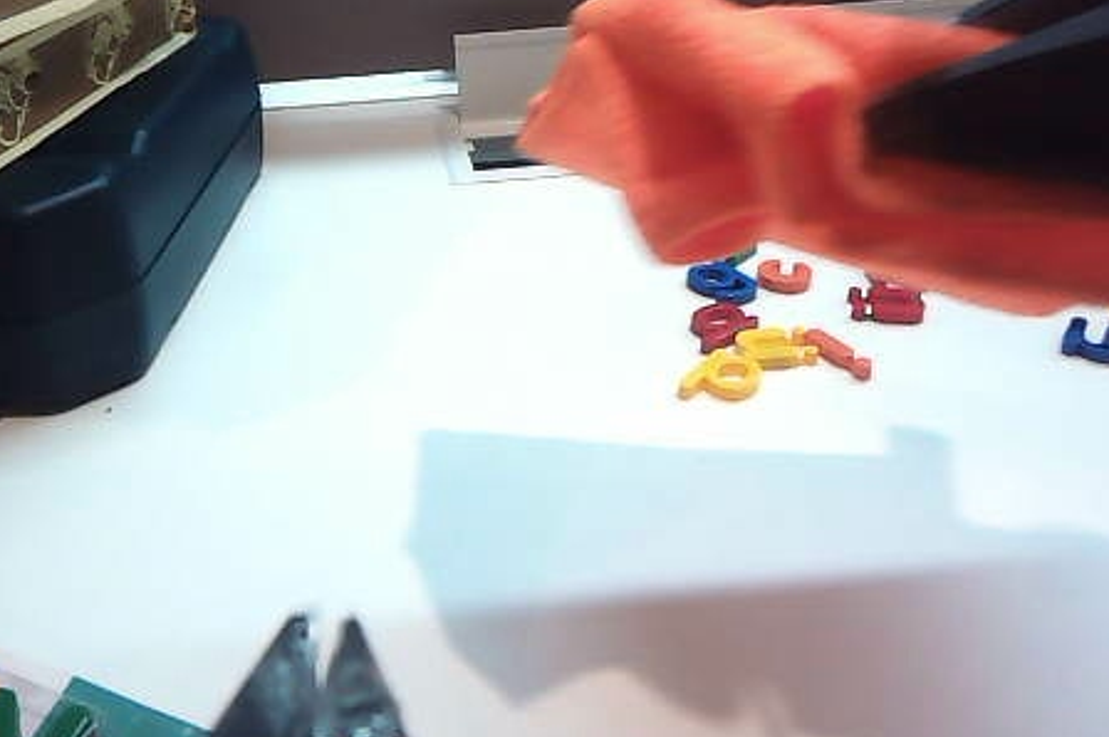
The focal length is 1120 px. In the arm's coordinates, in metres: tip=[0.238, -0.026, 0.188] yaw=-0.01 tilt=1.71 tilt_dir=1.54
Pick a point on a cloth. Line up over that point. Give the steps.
Cloth: at (756, 127)
Going straight down, the gripper lands: below the picture
Gap right in the picture ≈ 0.075 m
Gap up in the picture ≈ 0.144 m
Picture right, in the arm's axes = (cos(yaw), sin(yaw)) = (cos(-0.01), sin(-0.01)) = (1.000, -0.010)
Picture up, in the arm's axes = (-sin(yaw), cos(yaw)) = (0.010, 1.000)
Move = gap right · picture right + gap up · picture up = 0.075 · (1.000, -0.010) + 0.144 · (0.010, 1.000) = (0.076, 0.143) m
Goal = tip + move = (0.238, -0.026) + (0.076, 0.143) = (0.314, 0.117) m
Distance to move = √(0.076² + 0.143²) = 0.162 m
Lined up to begin with (within 0.02 m)? 0.162 ≥ 0.02, so no
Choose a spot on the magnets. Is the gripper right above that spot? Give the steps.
Magnets: at (771, 354)
Going straight down, the gripper lands: below the picture
Gap right in the picture ≈ 0.127 m
Gap up in the picture ≈ 0.317 m
Picture right, in the arm's axes = (cos(yaw), sin(yaw)) = (cos(-0.01), sin(-0.01)) = (1.000, -0.010)
Picture up, in the arm's axes = (-sin(yaw), cos(yaw)) = (0.010, 1.000)
Move = gap right · picture right + gap up · picture up = 0.127 · (1.000, -0.010) + 0.317 · (0.010, 1.000) = (0.130, 0.316) m
Goal = tip + move = (0.238, -0.026) + (0.130, 0.316) = (0.368, 0.290) m
Distance to move = √(0.130² + 0.316²) = 0.342 m
Lined up (within 0.02 m)? 0.342 ≥ 0.02, so no
